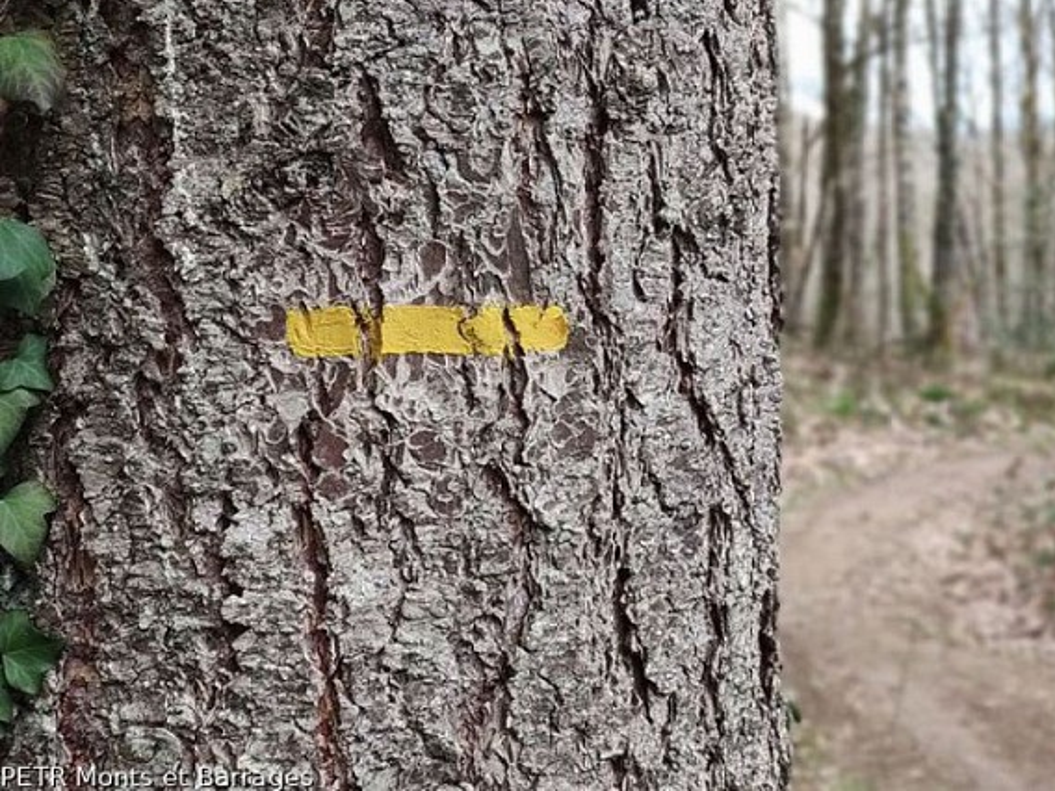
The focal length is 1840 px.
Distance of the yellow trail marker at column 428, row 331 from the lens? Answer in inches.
26.4 inches
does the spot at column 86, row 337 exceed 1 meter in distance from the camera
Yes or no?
No
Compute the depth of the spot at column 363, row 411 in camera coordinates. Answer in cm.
66.5 centimeters
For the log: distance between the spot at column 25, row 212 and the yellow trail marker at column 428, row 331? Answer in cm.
15.2 centimeters
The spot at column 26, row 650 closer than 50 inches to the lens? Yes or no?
Yes
